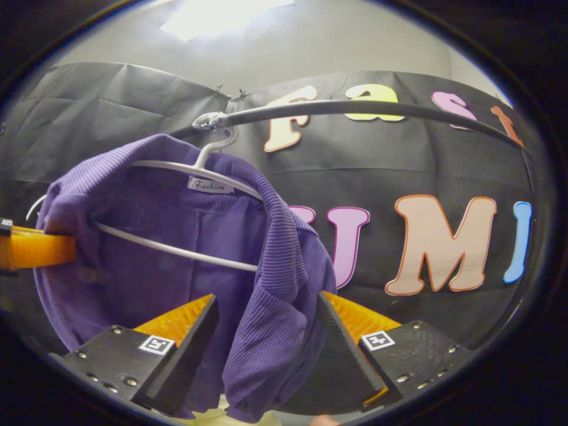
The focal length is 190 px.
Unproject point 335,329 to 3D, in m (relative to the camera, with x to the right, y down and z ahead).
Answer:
(0.032, 0.076, 0.088)

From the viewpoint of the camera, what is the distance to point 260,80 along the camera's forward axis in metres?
0.915

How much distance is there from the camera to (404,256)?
0.406 meters

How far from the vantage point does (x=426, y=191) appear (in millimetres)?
404

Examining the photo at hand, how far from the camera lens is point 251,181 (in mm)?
193

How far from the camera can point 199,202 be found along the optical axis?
18.0 cm

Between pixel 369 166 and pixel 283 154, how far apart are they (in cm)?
32.0

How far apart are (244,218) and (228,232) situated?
0.023 meters

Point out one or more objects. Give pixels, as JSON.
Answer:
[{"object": "white hanger", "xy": [193, 171]}]

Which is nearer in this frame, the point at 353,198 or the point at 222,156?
the point at 222,156

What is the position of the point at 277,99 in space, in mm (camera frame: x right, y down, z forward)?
(-15, -643, 787)

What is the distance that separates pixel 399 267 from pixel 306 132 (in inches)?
23.48

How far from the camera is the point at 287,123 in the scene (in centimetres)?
70.5

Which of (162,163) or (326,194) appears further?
(326,194)

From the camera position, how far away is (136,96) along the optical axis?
50.8 centimetres

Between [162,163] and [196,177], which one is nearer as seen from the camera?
[162,163]

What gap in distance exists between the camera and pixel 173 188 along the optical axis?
0.169 metres

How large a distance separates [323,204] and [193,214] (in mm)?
440
